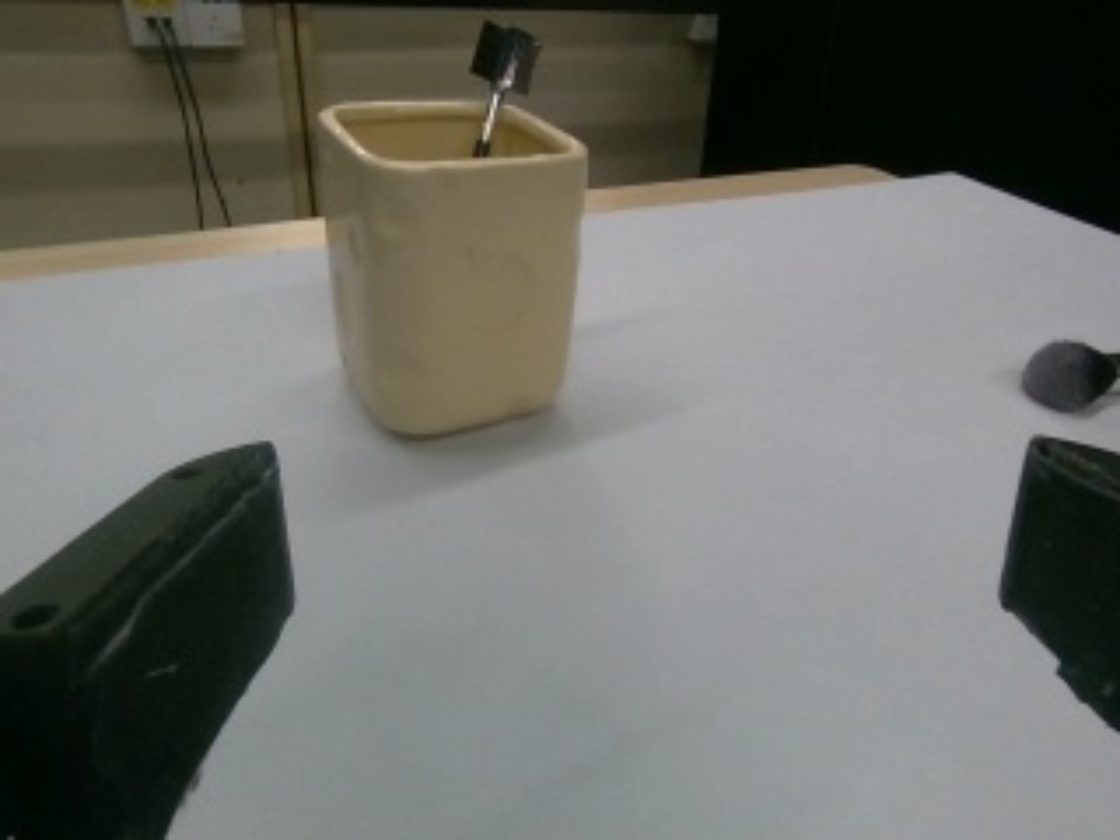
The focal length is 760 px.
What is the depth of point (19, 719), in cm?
5.6
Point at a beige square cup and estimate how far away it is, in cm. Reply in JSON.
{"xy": [453, 225], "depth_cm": 24.7}
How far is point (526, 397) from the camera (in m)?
0.308
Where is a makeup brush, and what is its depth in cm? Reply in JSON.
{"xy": [1072, 372], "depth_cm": 35.6}
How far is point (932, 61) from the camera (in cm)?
123.4
